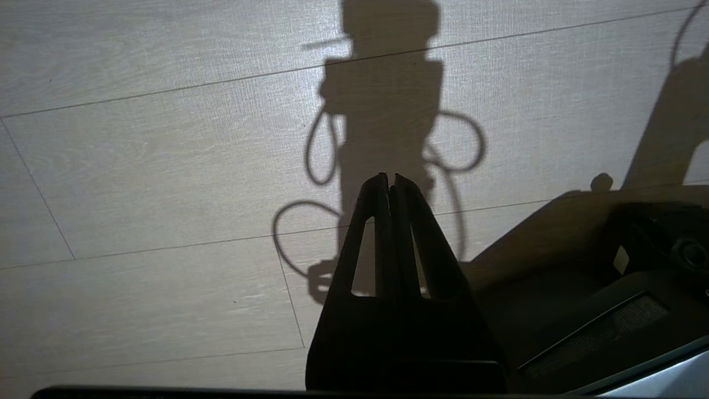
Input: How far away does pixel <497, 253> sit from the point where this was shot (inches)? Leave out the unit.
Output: 19.2
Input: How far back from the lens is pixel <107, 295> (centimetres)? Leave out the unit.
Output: 53.7
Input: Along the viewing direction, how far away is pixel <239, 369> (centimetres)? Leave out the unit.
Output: 58.5
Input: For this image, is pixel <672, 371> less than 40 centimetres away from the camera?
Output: Yes.
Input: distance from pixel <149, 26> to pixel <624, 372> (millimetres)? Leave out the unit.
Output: 524
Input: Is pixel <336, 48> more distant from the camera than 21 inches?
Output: No.
